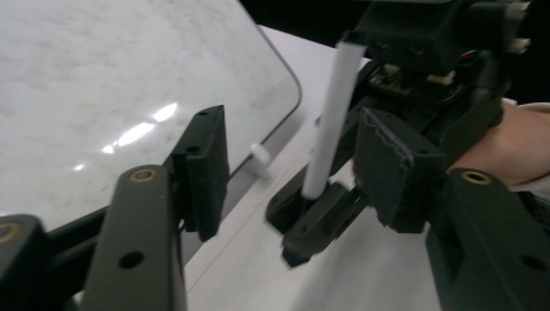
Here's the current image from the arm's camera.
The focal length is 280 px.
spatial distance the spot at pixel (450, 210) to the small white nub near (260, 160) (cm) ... 19.8
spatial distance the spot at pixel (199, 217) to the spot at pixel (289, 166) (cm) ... 21.2
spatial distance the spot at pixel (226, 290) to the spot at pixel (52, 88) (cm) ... 18.2
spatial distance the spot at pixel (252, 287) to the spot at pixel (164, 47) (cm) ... 20.7
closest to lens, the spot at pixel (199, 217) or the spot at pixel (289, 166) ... spot at pixel (199, 217)
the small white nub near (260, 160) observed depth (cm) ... 25.9
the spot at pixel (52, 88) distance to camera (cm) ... 18.1
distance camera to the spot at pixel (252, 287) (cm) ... 21.0
